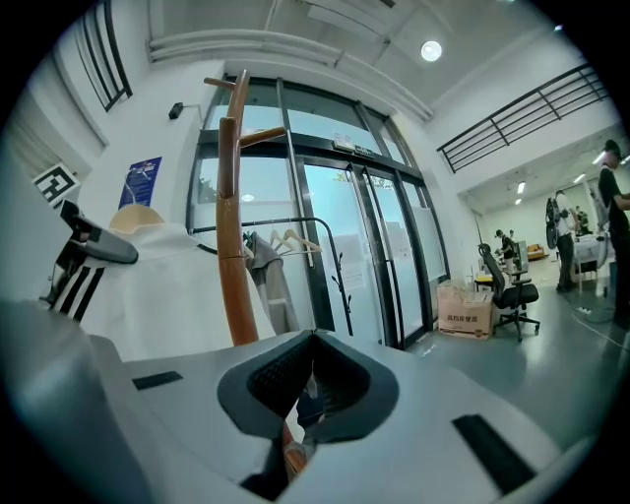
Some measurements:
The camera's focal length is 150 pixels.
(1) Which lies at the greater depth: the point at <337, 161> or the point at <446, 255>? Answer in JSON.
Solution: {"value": "point at <446, 255>"}
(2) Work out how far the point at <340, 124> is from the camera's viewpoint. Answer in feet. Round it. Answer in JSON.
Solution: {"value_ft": 6}
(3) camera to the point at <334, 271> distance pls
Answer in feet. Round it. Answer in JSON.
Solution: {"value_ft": 4}
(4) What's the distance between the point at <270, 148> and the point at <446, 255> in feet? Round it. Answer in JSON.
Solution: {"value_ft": 11}
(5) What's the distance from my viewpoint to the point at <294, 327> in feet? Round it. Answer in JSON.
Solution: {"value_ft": 2}
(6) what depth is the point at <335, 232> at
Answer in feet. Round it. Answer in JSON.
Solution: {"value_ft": 5}
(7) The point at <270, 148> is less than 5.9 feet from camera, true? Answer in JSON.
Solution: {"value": true}
